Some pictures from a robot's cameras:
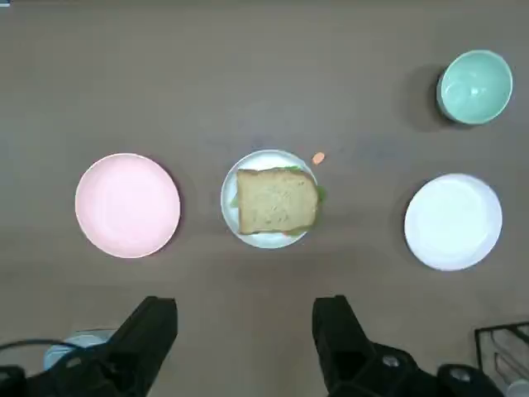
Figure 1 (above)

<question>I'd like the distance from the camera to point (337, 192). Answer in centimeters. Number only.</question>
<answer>61.5</answer>
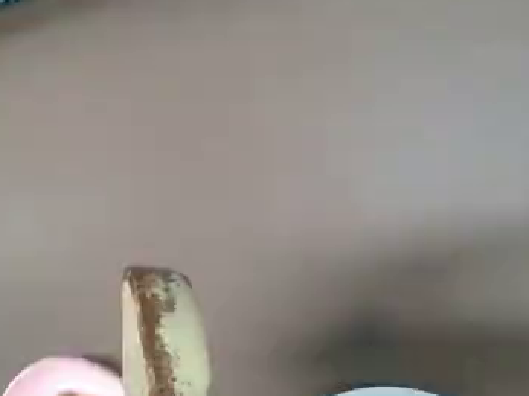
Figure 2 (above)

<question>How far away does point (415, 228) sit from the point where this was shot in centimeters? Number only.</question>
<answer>41.8</answer>
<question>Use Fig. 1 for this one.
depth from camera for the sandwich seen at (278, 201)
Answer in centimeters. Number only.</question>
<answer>55.8</answer>
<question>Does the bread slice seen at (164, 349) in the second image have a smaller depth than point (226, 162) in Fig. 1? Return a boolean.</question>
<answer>True</answer>
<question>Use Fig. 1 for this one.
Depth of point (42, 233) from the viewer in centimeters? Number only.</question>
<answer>63.3</answer>
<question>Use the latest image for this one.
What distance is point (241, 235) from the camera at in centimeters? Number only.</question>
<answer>46.3</answer>
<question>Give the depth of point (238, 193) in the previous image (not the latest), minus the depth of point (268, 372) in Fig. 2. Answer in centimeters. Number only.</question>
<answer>11.6</answer>
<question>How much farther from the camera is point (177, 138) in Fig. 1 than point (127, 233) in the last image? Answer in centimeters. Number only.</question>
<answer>10.9</answer>
